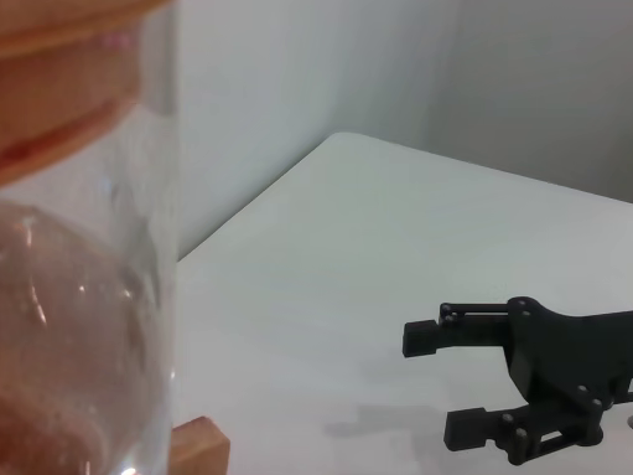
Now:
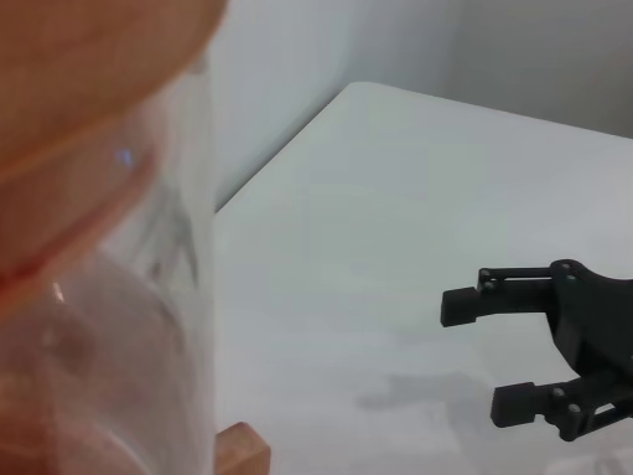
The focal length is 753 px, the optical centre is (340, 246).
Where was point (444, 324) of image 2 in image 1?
[405, 354]
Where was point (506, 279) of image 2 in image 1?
[465, 314]
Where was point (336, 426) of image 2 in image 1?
[303, 453]
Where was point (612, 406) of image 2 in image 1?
[559, 433]
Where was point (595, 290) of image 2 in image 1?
[548, 325]
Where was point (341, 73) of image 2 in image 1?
[326, 122]
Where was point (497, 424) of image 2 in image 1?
[450, 448]
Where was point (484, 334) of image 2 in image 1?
[450, 369]
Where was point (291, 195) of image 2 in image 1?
[272, 234]
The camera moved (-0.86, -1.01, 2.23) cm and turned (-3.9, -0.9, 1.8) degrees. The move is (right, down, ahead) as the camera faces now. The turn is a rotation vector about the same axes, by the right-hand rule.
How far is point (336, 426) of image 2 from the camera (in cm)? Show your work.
Match in image 1: (303, 453)
Lens distortion: small
Without the rotation = (303, 453) rotated by (3.9, 0.9, -1.8) degrees = (321, 400)
Shift in y = 400 − 426 = -26 px
Pixels from centre = 400 − 246 = 154 px
Depth = (focal length × move down − pixels from centre × move ahead) ÷ shift = (753 × (-1.01) − 154 × 2.23) ÷ (-26) = (-760.53 − 343.42) ÷ (-26) = -1103.95 ÷ (-26) = 42.5 cm
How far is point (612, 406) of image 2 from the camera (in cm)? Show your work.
Match in image 1: (559, 433)
Lens distortion: small
Without the rotation = (559, 433) rotated by (3.9, 0.9, -1.8) degrees = (574, 373)
Shift in x = 574 − 612 = -38 px
Pixels from centre = 574 − 340 = 234 px
Depth = (focal length × move right − pixels from centre × move ahead) ÷ shift = (753 × (-0.86) − 234 × 2.23) ÷ (-38) = (-647.58 − 521.82) ÷ (-38) = -1169.4 ÷ (-38) = 30.8 cm
